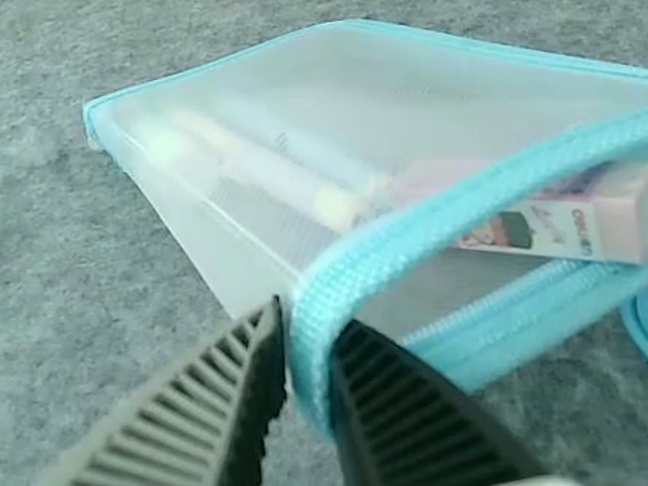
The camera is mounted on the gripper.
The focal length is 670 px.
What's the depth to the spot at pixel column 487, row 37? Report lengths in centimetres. approx. 29.8 cm
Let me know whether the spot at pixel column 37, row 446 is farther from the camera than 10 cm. yes
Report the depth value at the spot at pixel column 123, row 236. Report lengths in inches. approx. 10.0 in
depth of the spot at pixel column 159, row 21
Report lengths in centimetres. approx. 33.9 cm
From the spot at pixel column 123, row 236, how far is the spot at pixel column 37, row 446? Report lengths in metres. approx. 0.078 m
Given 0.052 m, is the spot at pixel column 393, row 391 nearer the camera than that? no
